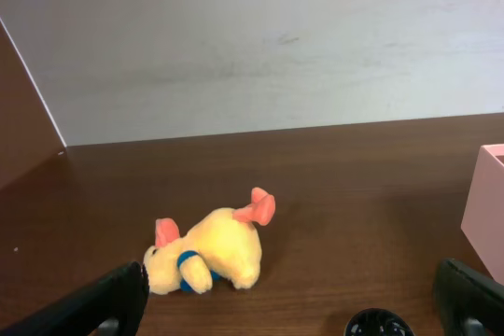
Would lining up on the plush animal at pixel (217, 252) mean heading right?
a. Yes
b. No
b. No
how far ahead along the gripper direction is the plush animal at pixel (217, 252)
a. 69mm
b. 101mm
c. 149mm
c. 149mm
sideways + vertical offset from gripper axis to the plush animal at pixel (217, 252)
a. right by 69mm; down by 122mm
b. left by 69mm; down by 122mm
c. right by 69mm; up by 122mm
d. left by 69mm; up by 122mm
b. left by 69mm; down by 122mm
